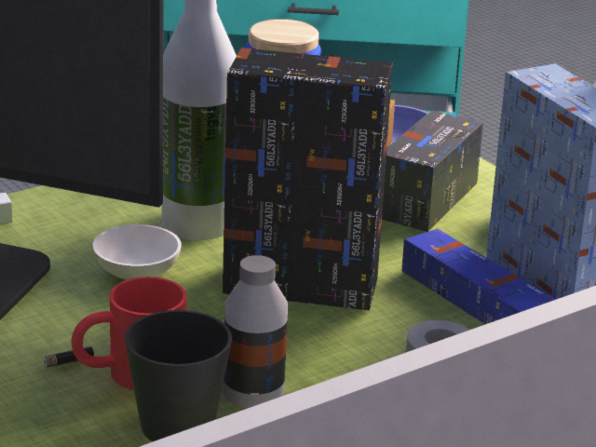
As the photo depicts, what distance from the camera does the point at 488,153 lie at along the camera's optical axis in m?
3.952

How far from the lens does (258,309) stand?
138.7 cm

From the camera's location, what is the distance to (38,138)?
1.482m

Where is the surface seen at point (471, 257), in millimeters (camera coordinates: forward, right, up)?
(1613, 171, -33)

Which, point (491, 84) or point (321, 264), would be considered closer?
point (321, 264)

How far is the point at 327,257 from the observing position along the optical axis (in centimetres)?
156.7

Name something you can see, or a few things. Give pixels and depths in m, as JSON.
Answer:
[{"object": "battery", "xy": [64, 358], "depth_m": 1.474}]

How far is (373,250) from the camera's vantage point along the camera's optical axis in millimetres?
1557

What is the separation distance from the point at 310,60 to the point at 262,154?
99 millimetres

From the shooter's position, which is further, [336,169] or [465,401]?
[336,169]

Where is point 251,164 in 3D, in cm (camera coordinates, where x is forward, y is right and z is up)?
(153.5, -4.3, 5.5)

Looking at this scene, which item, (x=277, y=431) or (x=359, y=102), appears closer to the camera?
(x=277, y=431)

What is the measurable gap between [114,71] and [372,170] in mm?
260

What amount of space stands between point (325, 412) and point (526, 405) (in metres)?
0.190

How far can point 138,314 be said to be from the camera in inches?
55.51

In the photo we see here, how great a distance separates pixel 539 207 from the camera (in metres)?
1.563

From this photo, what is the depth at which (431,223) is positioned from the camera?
1741 mm

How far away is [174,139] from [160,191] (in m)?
0.196
